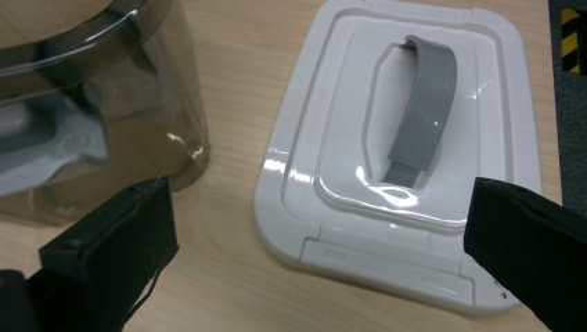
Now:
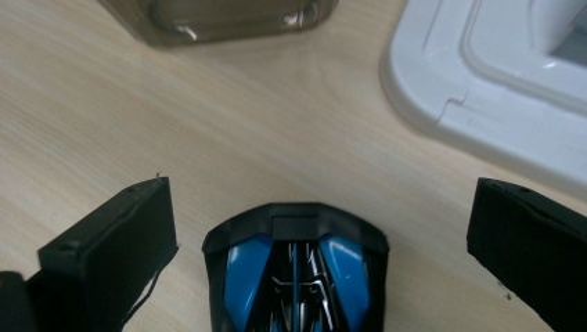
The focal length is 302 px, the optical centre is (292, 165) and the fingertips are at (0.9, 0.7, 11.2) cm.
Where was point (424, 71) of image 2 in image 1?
[283, 214]
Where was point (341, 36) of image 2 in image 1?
[217, 185]
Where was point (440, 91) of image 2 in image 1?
[297, 233]
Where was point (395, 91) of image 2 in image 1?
[262, 237]
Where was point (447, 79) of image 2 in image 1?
[302, 221]
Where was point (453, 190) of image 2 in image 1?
[323, 318]
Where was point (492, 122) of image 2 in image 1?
[346, 251]
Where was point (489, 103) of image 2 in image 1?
[341, 233]
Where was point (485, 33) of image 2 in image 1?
[331, 169]
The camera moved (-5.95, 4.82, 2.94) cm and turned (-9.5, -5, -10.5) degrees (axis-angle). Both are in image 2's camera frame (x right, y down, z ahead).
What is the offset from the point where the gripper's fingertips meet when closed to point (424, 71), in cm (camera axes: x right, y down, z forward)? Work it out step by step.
In image 1: (283, 214)
Lens distortion: small
Corrected for the turn = (283, 214) rotated by (9.5, 5, 10.5) degrees = (305, 164)
Shift in x = 305 - 424 = -119 px
Pixels from centre = 305 - 292 = 13 px
Depth = (focal length · move right - pixels from centre · move ahead) / shift = (302 · (-5.95) - 13 · 2.94) / (-119) = (-1796.9 - 38.22) / (-119) = -1835.12 / (-119) = 15.4 cm
Right of the camera = (x - centre x) · depth / focal length = (424 - 292) · 15.4 / 302 = 6.7 cm
Down from the camera = (y - centre y) · depth / focal length = (71 - 165) · 15.4 / 302 = -4.8 cm
Offset = (right, down, depth) - fingertips = (6.7, -4.8, 15.4) - (0.9, 0.7, 11.2) = (5.8, -5.5, 4.2) cm
Would the fingertips close on that exact spot? no
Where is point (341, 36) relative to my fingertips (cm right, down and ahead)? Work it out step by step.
In image 1: (217, 185)
Lens distortion: small
Corrected for the turn = (217, 185) rotated by (9.5, 5, 10.5) degrees = (246, 124)
Shift in x = 246 - 341 = -95 px
Pixels from centre = 246 - 292 = -46 px
Depth = (focal length · move right - pixels from centre · move ahead) / shift = (302 · (-5.95) - (-46) · 2.94) / (-95) = (-1796.9 - (-135.24)) / (-95) = -1661.66 / (-95) = 17.5 cm
Right of the camera = (x - centre x) · depth / focal length = (341 - 292) · 17.5 / 302 = 2.8 cm
Down from the camera = (y - centre y) · depth / focal length = (36 - 165) · 17.5 / 302 = -7.5 cm
Offset = (right, down, depth) - fingertips = (2.8, -7.5, 17.5) - (0.9, 0.7, 11.2) = (1.9, -8.2, 6.3) cm
Would the fingertips close on that exact spot? no
